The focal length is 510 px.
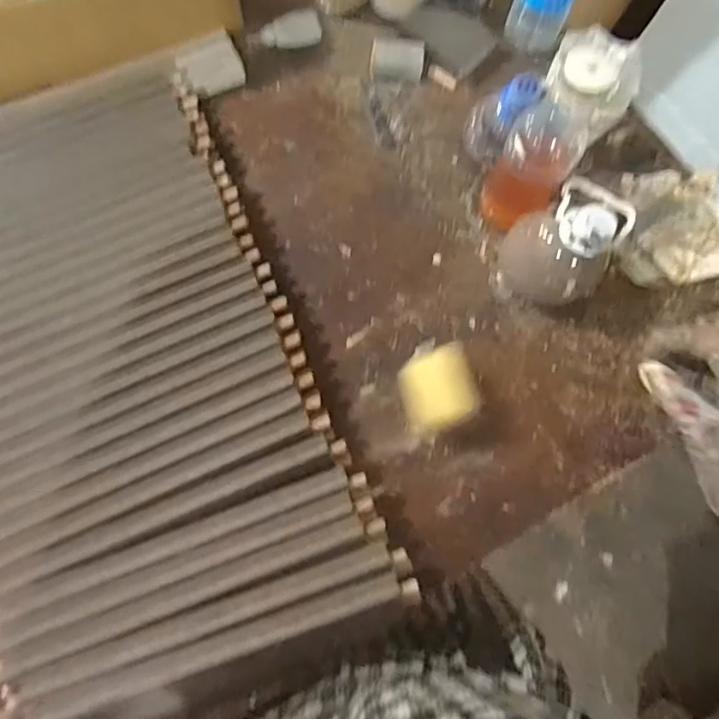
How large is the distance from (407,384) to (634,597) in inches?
41.75

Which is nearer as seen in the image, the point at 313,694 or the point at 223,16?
the point at 313,694

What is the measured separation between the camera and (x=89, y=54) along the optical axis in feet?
1.76

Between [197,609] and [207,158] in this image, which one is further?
[207,158]

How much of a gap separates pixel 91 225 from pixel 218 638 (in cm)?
37.7

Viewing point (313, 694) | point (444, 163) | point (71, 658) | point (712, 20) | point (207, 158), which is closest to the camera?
point (71, 658)

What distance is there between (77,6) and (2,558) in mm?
540

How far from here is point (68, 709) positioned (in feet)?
1.35

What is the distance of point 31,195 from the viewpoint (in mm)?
477

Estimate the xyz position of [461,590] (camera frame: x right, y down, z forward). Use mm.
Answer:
(119, 263, 667)

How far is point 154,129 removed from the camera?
1.626ft

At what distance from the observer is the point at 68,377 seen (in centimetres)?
45.1

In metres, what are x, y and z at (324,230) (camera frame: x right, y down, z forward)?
(-0.038, -0.142, 0.536)

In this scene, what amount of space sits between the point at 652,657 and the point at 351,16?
53.15 inches

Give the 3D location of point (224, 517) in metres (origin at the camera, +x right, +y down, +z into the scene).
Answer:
(-0.110, 0.122, 0.438)

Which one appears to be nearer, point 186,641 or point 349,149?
point 186,641

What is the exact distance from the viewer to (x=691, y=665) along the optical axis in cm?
116.1

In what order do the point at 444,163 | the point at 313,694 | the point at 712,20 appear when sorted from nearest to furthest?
the point at 313,694, the point at 444,163, the point at 712,20

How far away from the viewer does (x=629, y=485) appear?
126.0 centimetres

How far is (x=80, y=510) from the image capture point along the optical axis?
429 mm

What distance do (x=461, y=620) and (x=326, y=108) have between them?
0.61m

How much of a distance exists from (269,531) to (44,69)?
55.2 centimetres

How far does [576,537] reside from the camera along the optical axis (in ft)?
4.14
